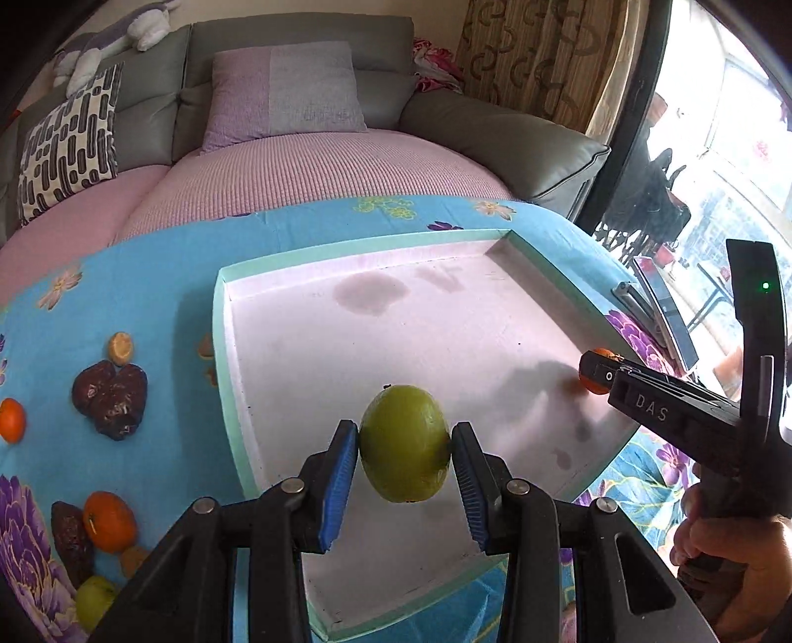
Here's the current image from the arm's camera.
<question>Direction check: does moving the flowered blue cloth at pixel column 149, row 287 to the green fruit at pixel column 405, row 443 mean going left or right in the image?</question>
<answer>Right.</answer>
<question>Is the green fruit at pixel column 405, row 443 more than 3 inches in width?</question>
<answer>No.</answer>
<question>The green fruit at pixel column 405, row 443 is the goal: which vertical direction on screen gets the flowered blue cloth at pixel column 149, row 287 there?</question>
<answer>Down.</answer>
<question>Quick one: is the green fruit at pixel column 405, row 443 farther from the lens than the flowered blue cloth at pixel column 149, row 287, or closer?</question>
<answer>Closer.</answer>
